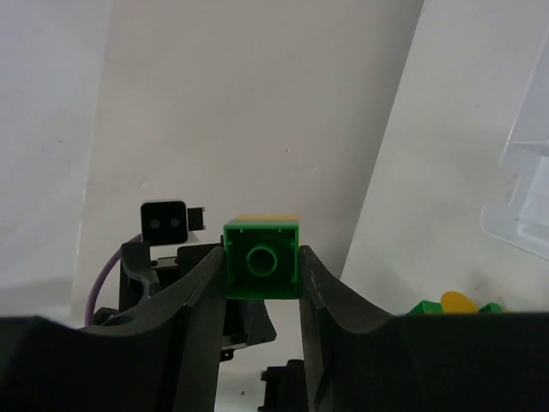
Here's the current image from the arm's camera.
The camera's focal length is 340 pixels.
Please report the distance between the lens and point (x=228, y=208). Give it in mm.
About 715mm from the camera.
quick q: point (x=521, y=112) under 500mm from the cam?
yes
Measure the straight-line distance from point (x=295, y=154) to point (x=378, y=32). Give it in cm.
Best guess: 29cm.
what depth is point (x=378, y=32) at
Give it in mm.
Maybe 659mm.
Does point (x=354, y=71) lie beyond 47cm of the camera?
yes
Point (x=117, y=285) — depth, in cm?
The depth is 73cm.
